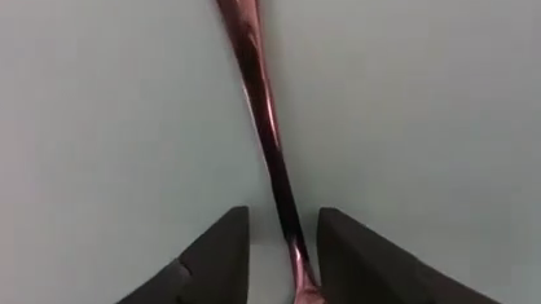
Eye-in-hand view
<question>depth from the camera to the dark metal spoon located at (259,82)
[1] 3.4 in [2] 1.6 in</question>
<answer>[1]</answer>
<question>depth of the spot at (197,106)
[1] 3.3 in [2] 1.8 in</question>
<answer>[1]</answer>
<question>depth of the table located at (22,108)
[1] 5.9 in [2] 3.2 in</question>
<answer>[2]</answer>
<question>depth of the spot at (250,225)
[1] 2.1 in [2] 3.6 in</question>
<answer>[2]</answer>
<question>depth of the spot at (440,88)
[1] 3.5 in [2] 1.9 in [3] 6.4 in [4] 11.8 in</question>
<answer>[1]</answer>
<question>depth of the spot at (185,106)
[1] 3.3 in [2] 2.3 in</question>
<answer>[1]</answer>
